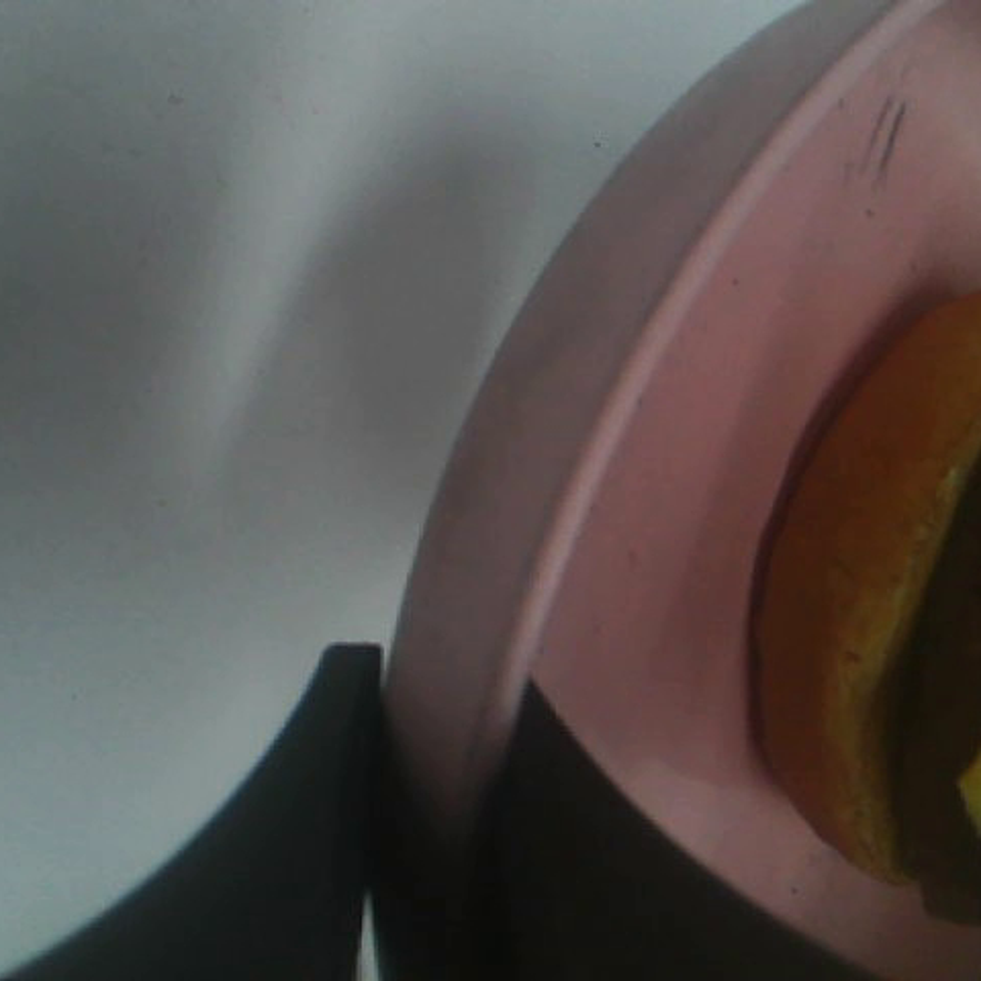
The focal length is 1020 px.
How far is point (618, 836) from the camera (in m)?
0.077
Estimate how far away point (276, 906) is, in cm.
6.7
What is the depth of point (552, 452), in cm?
8.6
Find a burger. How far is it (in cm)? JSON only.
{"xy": [873, 614], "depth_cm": 14.6}
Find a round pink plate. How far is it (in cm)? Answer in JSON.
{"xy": [677, 409], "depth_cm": 14.2}
